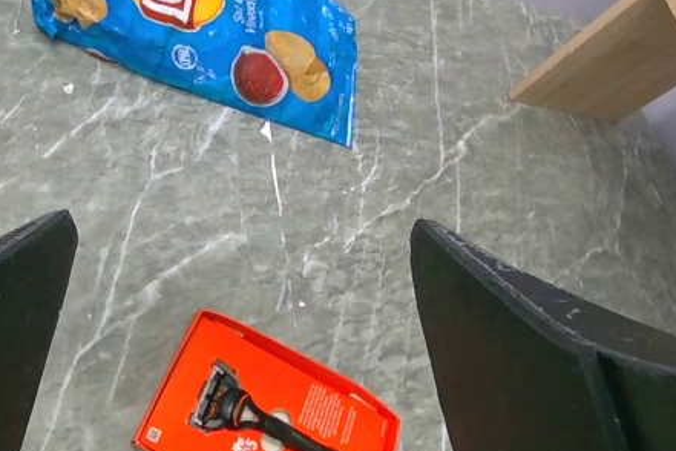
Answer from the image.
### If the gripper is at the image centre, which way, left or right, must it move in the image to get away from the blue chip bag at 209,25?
Right.

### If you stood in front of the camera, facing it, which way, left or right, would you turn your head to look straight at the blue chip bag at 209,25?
Right.

